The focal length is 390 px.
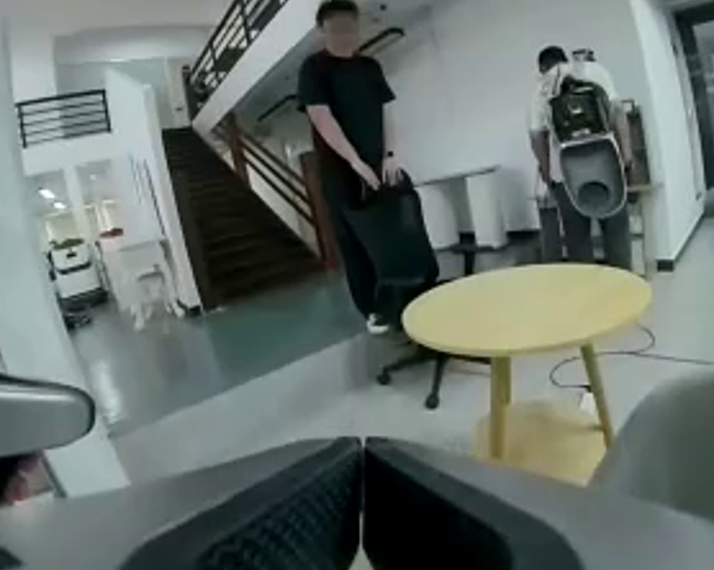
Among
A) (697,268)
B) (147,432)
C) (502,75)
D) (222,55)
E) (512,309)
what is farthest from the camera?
(222,55)

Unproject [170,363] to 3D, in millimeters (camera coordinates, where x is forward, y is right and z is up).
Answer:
(2233, -1135, -486)

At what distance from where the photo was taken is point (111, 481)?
129.9 centimetres

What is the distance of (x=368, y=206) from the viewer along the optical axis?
1976mm

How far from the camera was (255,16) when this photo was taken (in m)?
4.351

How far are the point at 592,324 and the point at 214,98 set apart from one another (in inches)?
244.49

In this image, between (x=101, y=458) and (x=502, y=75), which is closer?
(x=101, y=458)

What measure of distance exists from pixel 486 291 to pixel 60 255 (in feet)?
20.662

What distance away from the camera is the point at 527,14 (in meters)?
2.729

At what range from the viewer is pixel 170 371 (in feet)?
6.934

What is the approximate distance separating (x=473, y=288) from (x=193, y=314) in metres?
2.940

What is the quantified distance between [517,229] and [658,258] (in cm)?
129.6

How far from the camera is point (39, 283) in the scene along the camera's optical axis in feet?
3.747

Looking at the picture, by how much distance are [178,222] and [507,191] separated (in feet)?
9.968

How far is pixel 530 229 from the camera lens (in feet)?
11.167

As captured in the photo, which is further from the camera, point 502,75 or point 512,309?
point 502,75

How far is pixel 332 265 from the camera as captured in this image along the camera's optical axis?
4.151 meters

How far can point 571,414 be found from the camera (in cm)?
105.4

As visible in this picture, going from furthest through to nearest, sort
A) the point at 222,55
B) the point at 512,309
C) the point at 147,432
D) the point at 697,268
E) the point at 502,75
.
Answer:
the point at 222,55
the point at 502,75
the point at 697,268
the point at 147,432
the point at 512,309

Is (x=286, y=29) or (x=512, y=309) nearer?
(x=512, y=309)

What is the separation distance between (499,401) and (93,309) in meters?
5.548

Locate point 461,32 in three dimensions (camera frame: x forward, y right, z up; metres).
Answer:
(3.282, 1.016, 2.486)

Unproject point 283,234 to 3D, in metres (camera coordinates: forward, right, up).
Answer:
(4.558, -0.879, 0.595)
